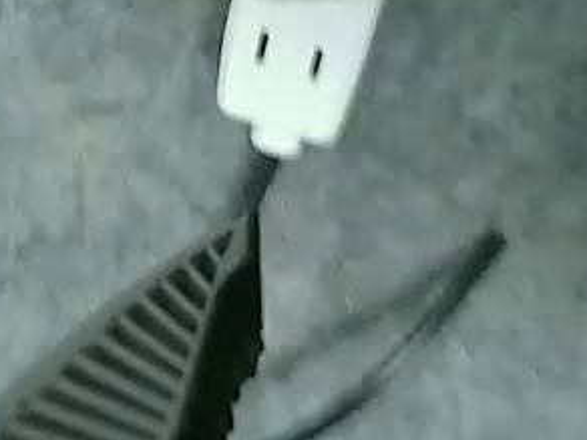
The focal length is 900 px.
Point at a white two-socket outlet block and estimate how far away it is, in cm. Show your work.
Pixel: (296, 37)
Endpoints: (229, 6), (369, 44)
Apparent span = √((369 − 229)² + (44 − 6)²) = 145 px
Physical span ≈ 3.1 cm
Depth = focal length × physical span / apparent span = 900 × 3.1 / 145 = 19.2 cm
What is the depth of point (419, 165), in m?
0.214
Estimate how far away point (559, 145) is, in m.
0.208
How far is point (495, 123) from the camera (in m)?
0.208
